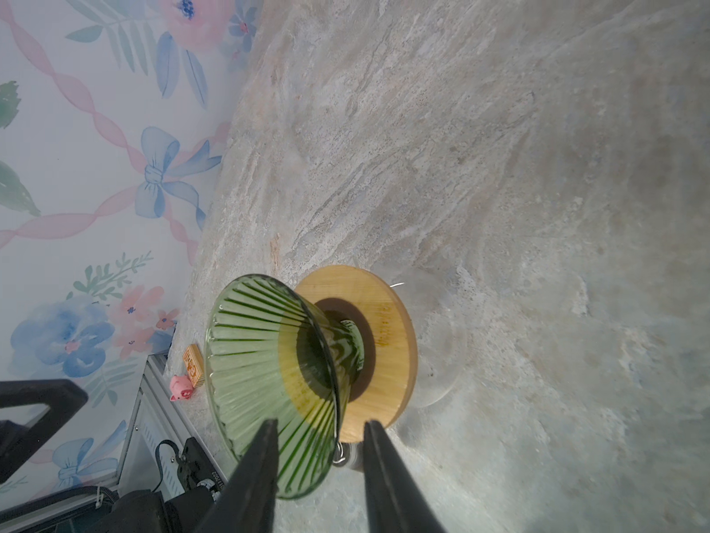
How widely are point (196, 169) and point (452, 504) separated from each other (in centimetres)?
59.2

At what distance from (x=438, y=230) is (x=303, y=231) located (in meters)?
0.169

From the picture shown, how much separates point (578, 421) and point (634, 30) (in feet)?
0.828

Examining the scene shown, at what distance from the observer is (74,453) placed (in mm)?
518

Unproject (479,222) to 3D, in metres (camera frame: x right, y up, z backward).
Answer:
(0.103, 0.035, -0.268)

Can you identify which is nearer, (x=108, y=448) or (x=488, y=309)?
(x=488, y=309)

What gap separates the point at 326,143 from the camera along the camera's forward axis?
37.0 centimetres

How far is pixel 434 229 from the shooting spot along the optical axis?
28.8cm

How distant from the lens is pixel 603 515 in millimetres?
212

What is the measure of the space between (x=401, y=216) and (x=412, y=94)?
11.9 centimetres

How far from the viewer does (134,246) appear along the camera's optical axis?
1.598 feet

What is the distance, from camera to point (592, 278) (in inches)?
8.93

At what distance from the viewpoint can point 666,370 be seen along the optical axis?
0.672 ft

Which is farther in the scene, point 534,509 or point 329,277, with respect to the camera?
point 534,509

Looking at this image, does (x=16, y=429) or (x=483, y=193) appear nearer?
(x=16, y=429)

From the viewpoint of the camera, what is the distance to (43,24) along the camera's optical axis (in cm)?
33.1

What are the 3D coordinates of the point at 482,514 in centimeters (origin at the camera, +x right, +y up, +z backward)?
(9.7, -17.9, -24.5)
